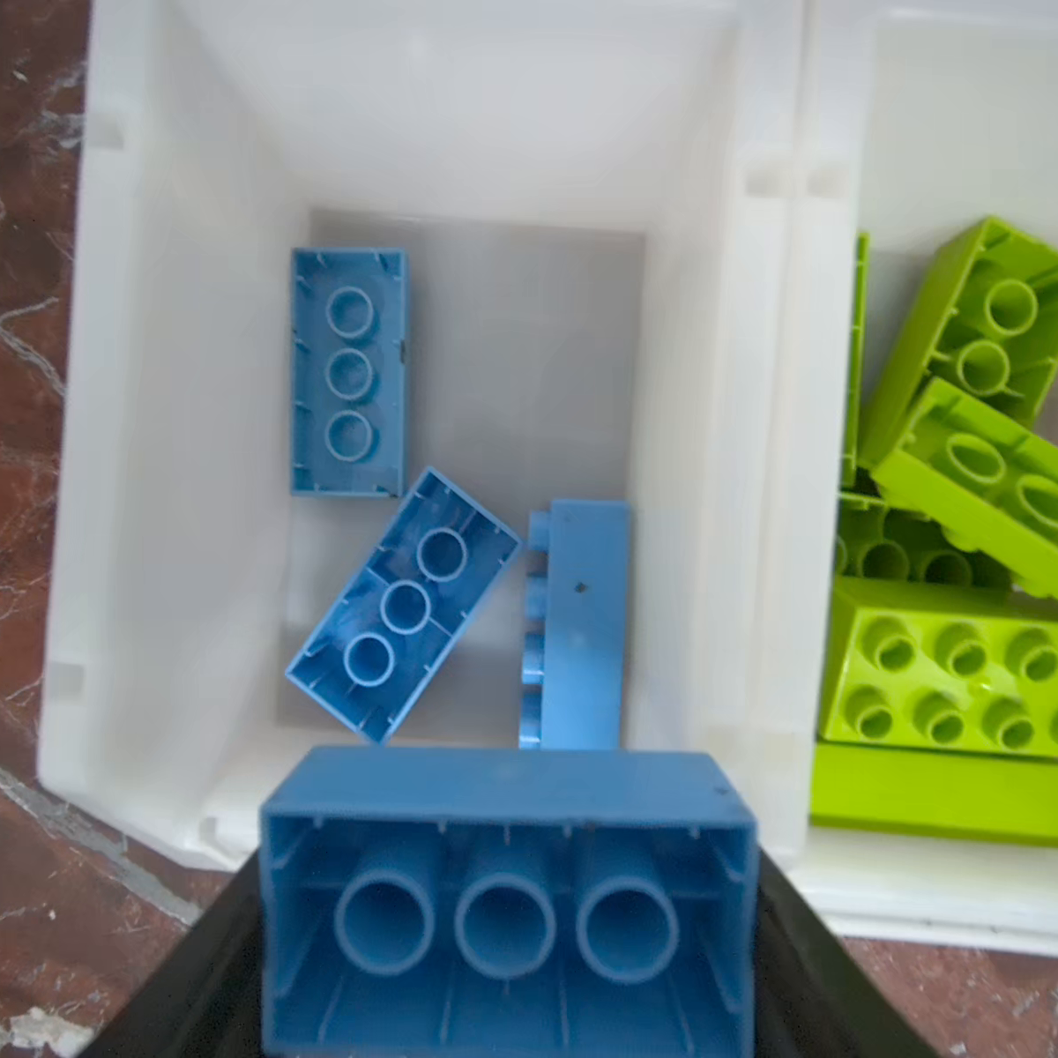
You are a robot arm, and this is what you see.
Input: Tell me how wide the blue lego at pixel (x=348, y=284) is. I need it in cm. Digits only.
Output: 3.2
